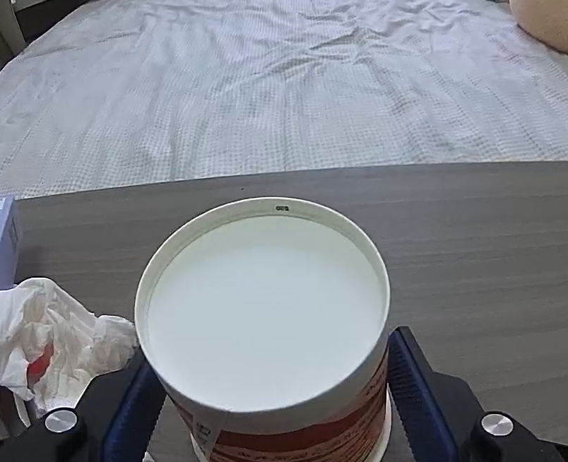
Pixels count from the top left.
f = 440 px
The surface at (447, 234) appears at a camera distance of 22 centimeters.
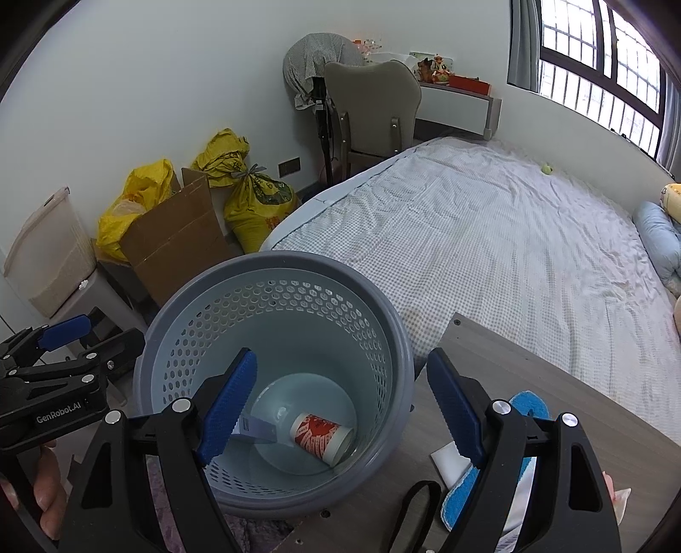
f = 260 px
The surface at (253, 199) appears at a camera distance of 114 centimeters.
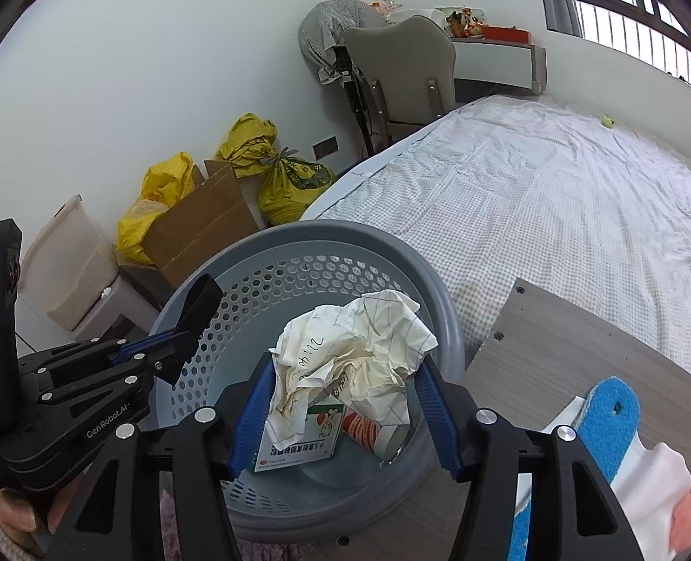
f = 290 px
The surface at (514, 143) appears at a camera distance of 58 centimeters.
